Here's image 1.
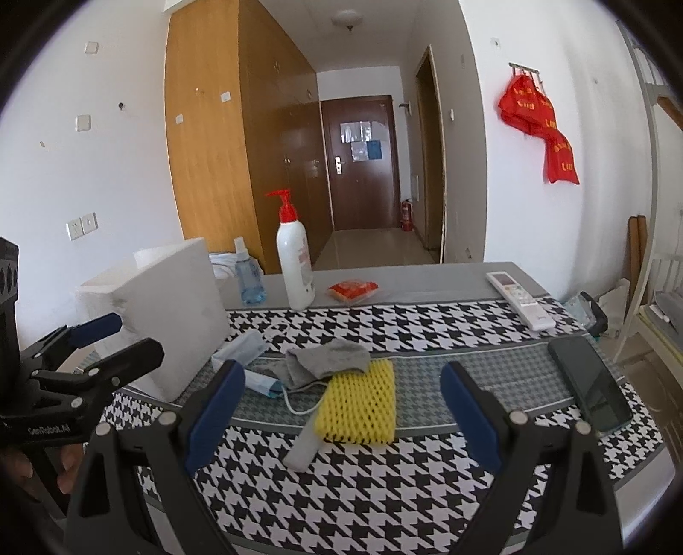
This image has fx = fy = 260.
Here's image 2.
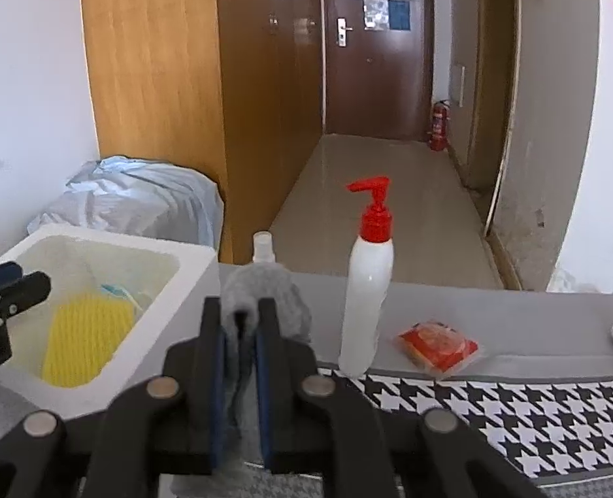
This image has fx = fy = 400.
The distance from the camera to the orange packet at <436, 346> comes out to 40.4 cm.
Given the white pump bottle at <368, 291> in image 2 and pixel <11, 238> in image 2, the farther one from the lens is pixel <11, 238> in image 2.
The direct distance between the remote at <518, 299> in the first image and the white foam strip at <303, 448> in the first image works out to 37.8 cm.
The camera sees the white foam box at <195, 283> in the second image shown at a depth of 25.9 cm.
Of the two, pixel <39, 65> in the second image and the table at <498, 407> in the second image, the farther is pixel <39, 65> in the second image.
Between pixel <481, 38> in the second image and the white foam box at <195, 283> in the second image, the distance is 265.6 cm.
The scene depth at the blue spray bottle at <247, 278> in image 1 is 46.0 cm.
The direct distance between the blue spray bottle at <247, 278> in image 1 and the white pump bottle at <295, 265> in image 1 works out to 11.4 cm.
